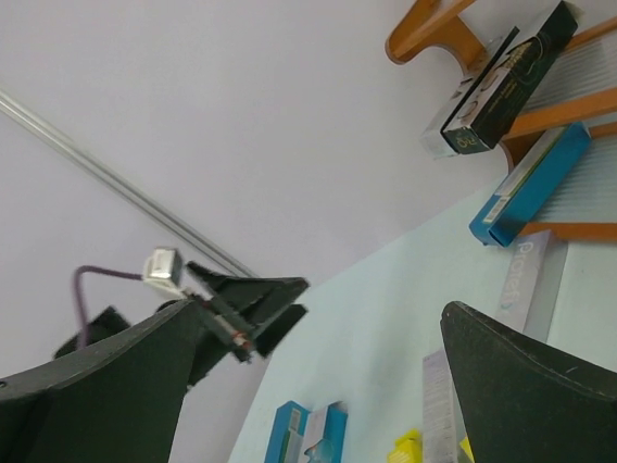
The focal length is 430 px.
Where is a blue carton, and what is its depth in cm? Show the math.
Pixel: (516, 201)
Edge pixels: (515, 168), (549, 197)
Apparent size = sqrt((549 - 515)**2 + (197 - 168)**2) = 45 px
True size ~ 5.9 cm
Distance = focal length * true size / apparent size = 430 * 5.9 / 45 = 56.4 cm
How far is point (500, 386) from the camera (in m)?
0.102
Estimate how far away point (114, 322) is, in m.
0.396
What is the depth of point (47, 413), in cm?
7.0
